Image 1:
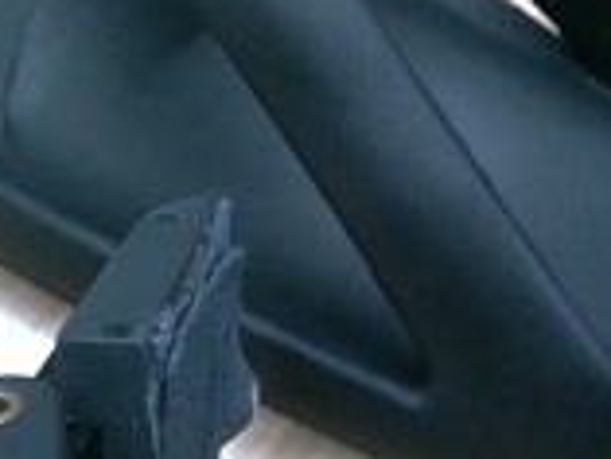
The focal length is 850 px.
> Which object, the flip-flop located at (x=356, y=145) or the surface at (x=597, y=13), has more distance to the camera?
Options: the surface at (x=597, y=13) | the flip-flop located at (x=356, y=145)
the surface at (x=597, y=13)
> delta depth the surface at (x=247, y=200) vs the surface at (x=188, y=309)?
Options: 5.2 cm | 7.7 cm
7.7 cm
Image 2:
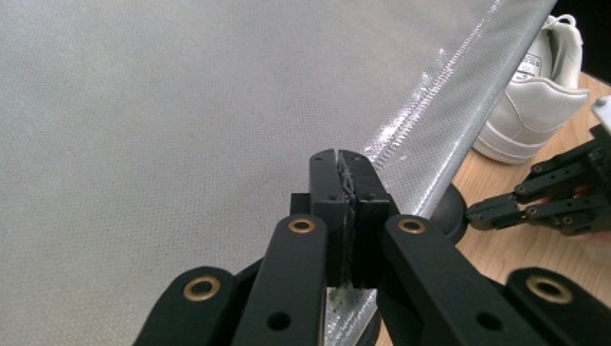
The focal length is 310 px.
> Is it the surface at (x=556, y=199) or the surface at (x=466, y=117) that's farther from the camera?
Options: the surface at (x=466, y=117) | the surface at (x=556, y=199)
the surface at (x=556, y=199)
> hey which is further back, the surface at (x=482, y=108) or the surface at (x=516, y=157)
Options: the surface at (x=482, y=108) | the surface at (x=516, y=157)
the surface at (x=516, y=157)
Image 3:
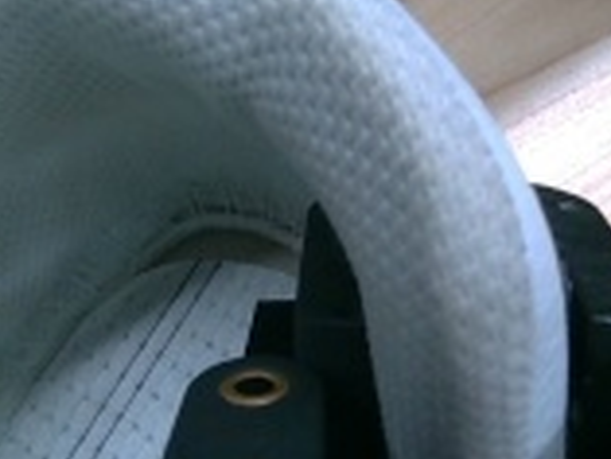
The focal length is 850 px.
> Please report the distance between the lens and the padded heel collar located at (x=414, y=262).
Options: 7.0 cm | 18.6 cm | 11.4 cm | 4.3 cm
7.0 cm
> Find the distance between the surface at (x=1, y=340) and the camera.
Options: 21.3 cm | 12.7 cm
12.7 cm
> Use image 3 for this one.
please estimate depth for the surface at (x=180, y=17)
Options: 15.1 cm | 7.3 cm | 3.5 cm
7.3 cm
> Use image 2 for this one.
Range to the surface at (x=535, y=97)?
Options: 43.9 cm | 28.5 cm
28.5 cm
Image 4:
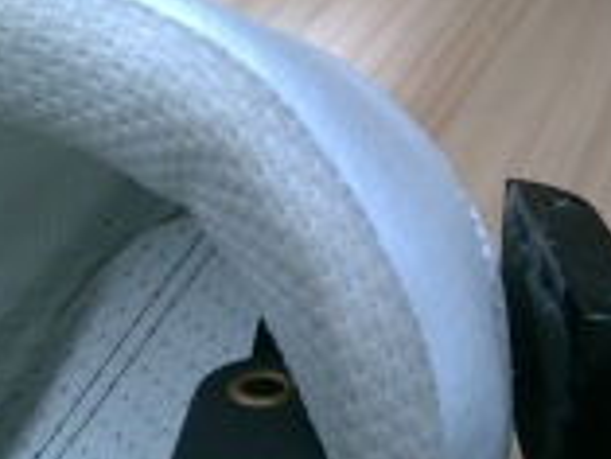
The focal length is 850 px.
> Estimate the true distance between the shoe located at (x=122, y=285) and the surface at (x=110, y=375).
1.4 cm
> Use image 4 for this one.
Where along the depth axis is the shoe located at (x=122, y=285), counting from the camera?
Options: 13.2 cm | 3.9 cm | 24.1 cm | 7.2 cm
13.2 cm
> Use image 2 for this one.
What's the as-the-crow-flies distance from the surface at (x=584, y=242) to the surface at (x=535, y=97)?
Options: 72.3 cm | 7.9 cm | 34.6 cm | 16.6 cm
16.6 cm
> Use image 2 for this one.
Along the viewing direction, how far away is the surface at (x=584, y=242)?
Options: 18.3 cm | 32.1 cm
32.1 cm
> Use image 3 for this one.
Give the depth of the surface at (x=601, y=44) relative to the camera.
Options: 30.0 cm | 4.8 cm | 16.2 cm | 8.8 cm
16.2 cm
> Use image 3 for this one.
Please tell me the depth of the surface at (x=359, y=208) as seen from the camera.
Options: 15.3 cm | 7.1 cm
7.1 cm
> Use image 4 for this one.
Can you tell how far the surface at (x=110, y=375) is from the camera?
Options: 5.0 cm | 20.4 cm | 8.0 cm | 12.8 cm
12.8 cm
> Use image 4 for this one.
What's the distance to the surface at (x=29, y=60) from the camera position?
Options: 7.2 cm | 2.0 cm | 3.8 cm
7.2 cm
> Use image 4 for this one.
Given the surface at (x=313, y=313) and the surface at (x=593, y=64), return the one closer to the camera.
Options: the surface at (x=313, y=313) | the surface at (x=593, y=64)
the surface at (x=313, y=313)
